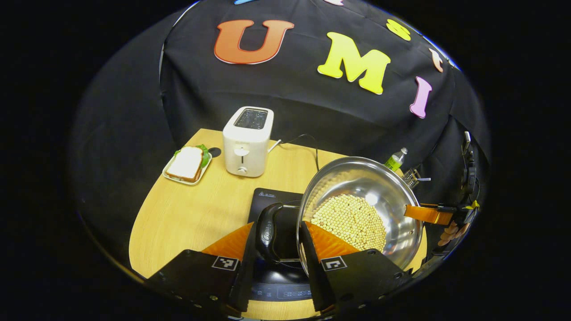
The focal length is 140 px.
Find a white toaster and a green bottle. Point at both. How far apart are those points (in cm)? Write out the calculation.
White toaster: at (246, 132), depth ≈ 34.9 cm
Green bottle: at (395, 161), depth ≈ 47.5 cm
Offset in the image plane ≈ 57.7 cm
Depth offset = 47.5 - 34.9 = 12.6 cm
Straight-line distance = √(offset in the image plane² + depth offset²) = √(57.7² + 12.6²) = 59.1 cm
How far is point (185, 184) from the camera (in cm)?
35.3
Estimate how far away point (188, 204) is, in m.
0.308
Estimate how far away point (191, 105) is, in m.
0.528
